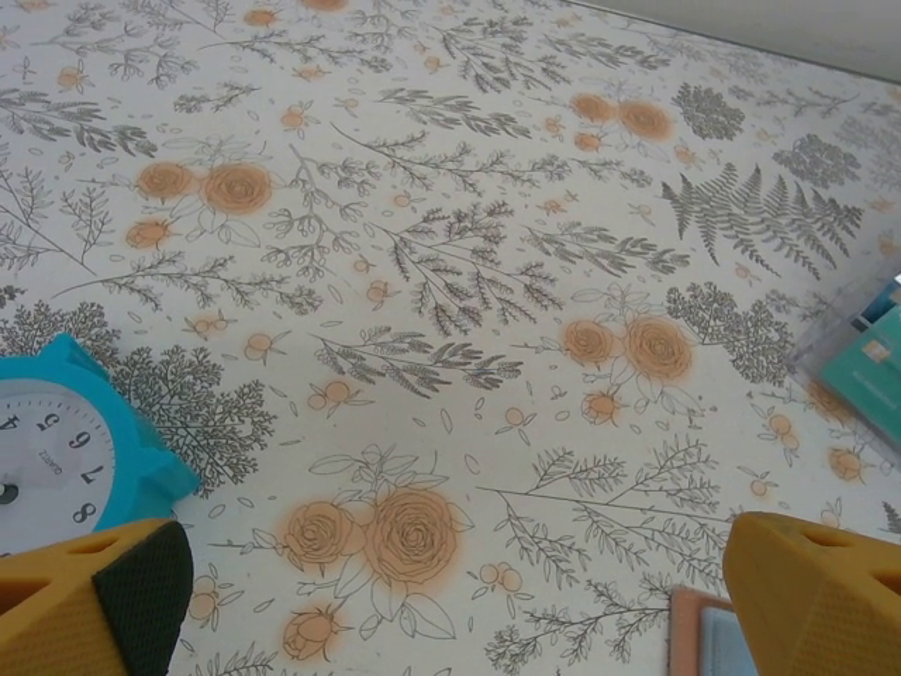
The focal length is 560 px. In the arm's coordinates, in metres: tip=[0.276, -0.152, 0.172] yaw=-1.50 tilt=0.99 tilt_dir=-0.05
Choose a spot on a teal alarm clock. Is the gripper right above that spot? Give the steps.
Teal alarm clock: at (86, 465)
Spot straight below the gripper: (387, 619)
Error right in the picture ≈ -0.125 m
Error up in the picture ≈ 0.051 m
Picture right, in the arm's axes = (cos(yaw), sin(yaw)) = (cos(-1.50), sin(-1.50)) = (0.071, -0.997)
Picture up, in the arm's axes = (-sin(yaw), cos(yaw)) = (0.997, 0.071)
Move = error right × picture right + error up × picture up = -0.125 × (0.071, -0.997) + 0.051 × (0.997, 0.071) = (0.042, 0.128) m
Goal = tip + move = (0.276, -0.152) + (0.042, 0.128) = (0.318, -0.024) m
Distance to move = √(0.042² + 0.128²) = 0.135 m
Lined up (within 0.02 m)? 0.135 ≥ 0.02, so no
